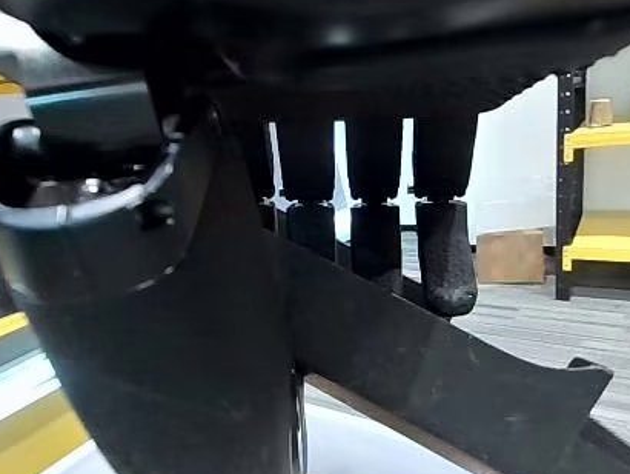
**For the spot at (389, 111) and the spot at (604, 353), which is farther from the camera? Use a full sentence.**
Of the pair the spot at (389, 111) and the spot at (604, 353), the one farther out is the spot at (604, 353).

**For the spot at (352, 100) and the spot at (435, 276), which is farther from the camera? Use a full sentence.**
Of the pair the spot at (352, 100) and the spot at (435, 276), the one farther out is the spot at (435, 276).

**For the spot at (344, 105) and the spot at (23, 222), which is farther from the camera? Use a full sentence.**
Of the pair the spot at (344, 105) and the spot at (23, 222), the one farther out is the spot at (344, 105).

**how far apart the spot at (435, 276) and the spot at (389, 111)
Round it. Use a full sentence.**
In the real scene, the spot at (435, 276) and the spot at (389, 111) are separated by 2 inches, point to point.

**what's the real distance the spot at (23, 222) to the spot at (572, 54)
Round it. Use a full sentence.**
The segment joining the spot at (23, 222) and the spot at (572, 54) has a length of 3 inches.

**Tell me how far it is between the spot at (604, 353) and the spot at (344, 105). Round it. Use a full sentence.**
The spot at (604, 353) and the spot at (344, 105) sit about 62 inches from each other.

